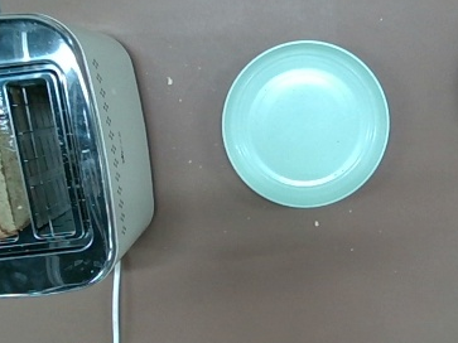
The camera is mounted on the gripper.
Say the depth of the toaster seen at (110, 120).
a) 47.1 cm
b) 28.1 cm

a

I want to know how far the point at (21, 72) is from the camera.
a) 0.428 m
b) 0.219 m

a

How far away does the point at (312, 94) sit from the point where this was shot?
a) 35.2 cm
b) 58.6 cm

b

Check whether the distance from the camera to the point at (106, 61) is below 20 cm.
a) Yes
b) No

b

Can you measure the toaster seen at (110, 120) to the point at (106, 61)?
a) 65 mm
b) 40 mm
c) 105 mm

a

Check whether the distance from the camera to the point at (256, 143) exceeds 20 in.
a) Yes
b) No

a

